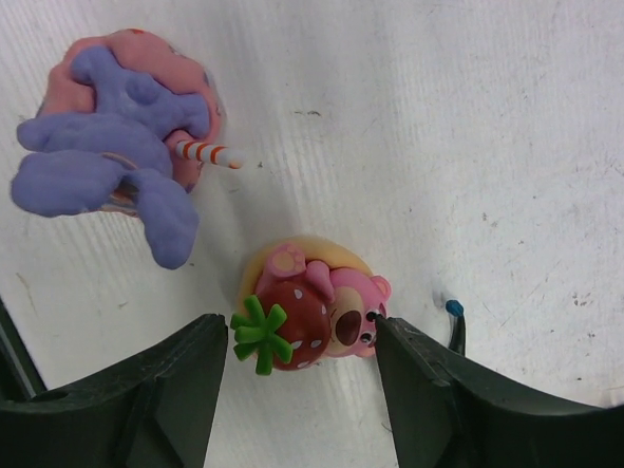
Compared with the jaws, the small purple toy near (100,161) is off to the left.
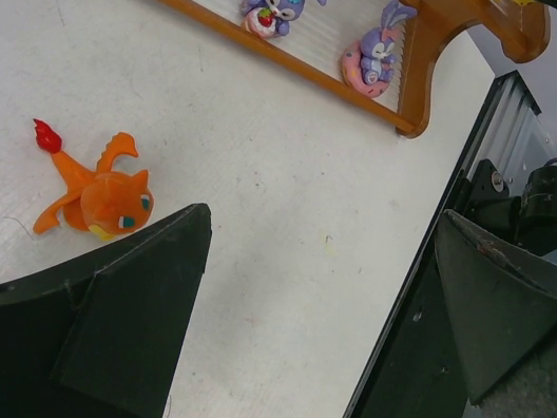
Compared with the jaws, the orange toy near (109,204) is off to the left.
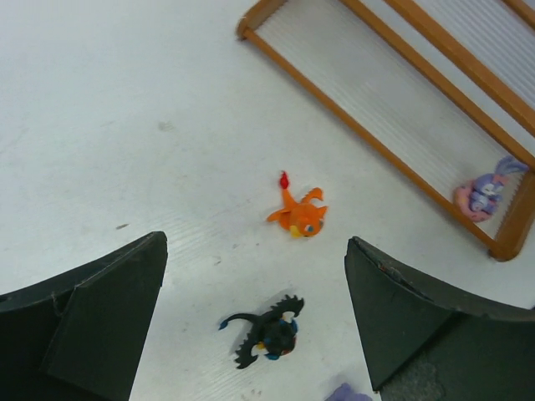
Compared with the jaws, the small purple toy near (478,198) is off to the right.
